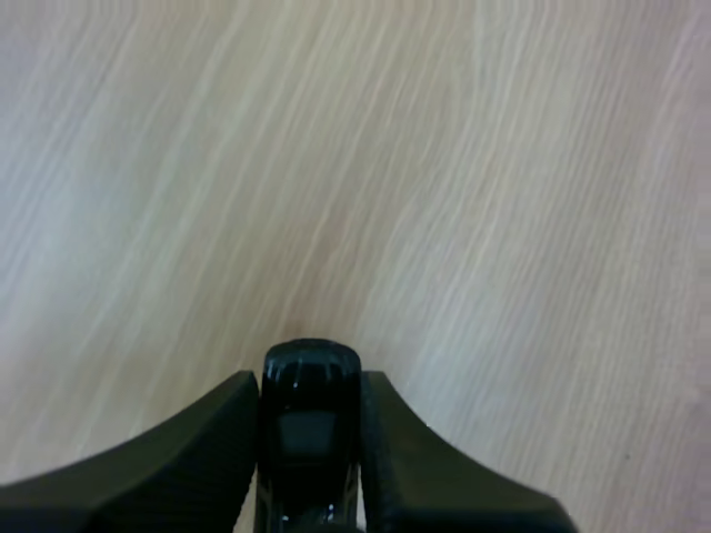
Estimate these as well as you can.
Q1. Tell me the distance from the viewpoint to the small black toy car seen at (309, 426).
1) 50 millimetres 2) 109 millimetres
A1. 2) 109 millimetres

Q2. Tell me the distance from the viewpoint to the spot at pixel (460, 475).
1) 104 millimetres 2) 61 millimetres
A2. 2) 61 millimetres

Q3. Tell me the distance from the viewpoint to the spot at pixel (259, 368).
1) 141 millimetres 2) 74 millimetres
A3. 1) 141 millimetres

